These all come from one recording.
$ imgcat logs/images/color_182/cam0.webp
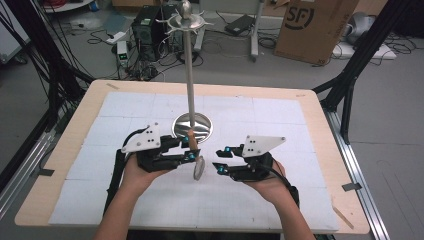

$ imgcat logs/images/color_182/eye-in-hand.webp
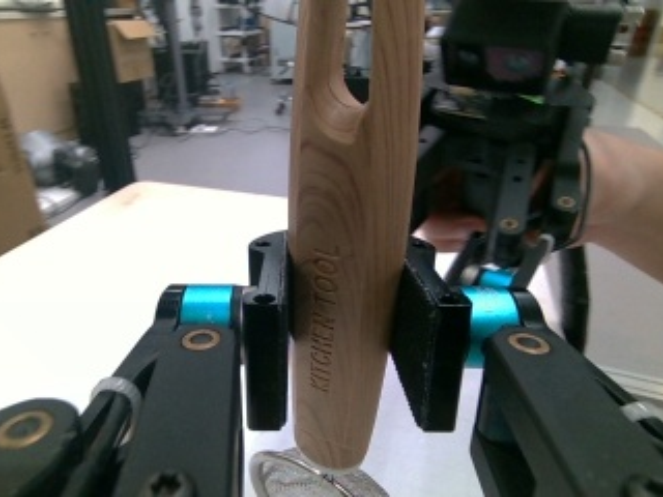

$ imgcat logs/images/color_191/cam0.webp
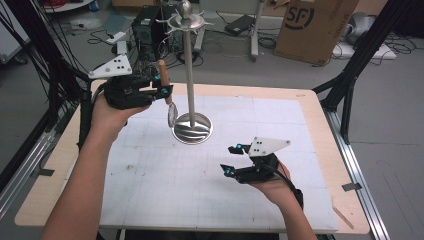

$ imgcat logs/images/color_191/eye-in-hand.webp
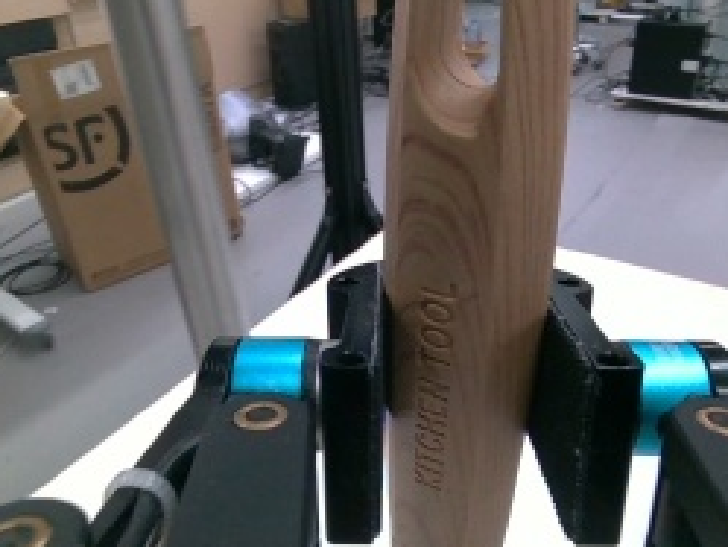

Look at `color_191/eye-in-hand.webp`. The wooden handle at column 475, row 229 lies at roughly 3.2 inches from the camera.
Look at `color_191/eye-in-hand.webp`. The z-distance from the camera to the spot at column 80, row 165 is 69.1 inches.
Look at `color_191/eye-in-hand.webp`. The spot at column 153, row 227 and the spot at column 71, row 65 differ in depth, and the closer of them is the spot at column 71, row 65.
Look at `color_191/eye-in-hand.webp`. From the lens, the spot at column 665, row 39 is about 112.8 inches away.
